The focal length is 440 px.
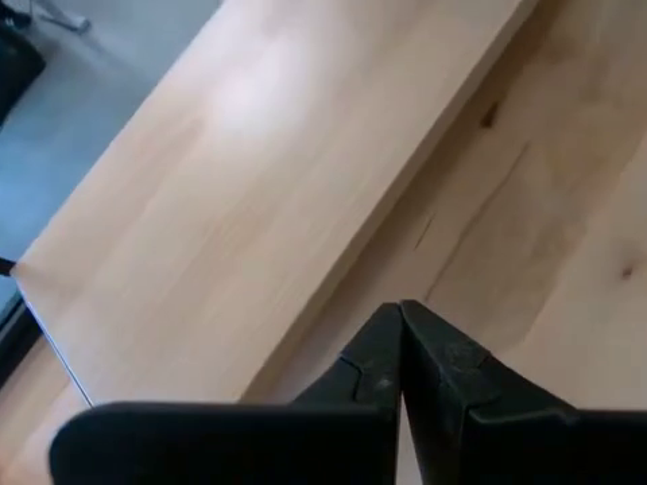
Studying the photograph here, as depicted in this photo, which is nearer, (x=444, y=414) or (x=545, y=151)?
(x=444, y=414)

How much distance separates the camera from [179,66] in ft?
0.955

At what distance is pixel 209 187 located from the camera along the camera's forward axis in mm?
233

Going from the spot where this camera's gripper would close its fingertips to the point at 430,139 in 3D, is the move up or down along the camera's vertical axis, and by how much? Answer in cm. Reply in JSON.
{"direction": "up", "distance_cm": 6.5}

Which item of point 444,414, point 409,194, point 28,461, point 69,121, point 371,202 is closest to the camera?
point 444,414

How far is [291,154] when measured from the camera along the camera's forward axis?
21.6cm

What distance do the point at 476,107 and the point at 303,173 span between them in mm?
103

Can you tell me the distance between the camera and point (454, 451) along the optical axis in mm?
61

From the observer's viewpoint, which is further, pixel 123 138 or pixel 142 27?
pixel 142 27

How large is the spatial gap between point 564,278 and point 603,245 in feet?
0.070

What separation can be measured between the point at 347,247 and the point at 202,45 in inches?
7.47

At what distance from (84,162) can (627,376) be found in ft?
7.250

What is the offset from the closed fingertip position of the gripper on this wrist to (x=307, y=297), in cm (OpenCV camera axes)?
(-2.4, 0.2, 7.2)

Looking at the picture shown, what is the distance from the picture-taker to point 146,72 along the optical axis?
207.0 centimetres

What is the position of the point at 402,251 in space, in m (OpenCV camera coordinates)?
(0.040, 0.004, 0.219)

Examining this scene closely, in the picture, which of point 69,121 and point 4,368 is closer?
point 4,368

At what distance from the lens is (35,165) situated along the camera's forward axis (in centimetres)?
216.8

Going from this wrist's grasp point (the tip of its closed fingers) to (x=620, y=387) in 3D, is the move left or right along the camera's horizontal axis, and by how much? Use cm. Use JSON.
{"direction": "right", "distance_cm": 9.4}

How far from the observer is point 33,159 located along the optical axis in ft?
7.233

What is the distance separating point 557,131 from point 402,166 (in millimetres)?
86

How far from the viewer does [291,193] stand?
0.207 metres

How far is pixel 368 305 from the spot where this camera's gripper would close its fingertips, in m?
0.108

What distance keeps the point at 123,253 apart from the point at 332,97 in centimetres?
14.0

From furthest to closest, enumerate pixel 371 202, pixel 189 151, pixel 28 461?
pixel 28 461, pixel 189 151, pixel 371 202

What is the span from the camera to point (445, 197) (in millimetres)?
219

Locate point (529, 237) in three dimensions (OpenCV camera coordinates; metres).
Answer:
(0.093, -0.002, 0.192)

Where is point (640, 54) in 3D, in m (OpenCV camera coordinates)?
(0.154, -0.092, 0.201)
